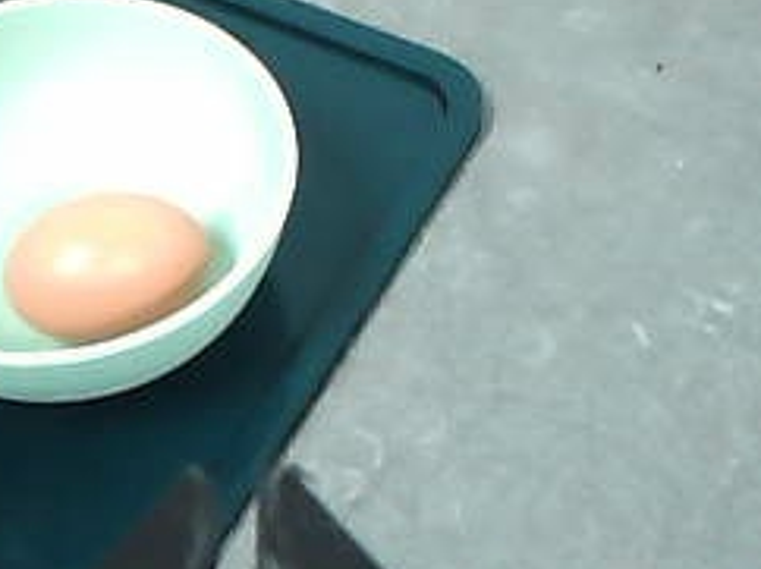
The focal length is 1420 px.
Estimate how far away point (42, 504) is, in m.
0.391
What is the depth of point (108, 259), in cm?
39.3
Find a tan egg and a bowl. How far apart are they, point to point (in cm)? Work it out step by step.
Tan egg: at (102, 262), depth ≈ 39.3 cm
Bowl: at (39, 102), depth ≈ 44.2 cm
Gap in the image plane ≈ 5.3 cm
Depth gap = 44.2 − 39.3 = 4.9 cm
Distance = √(gap in the image plane² + depth gap²) = √(5.3² + 4.9²) = 7.2 cm
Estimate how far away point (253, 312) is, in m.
0.430
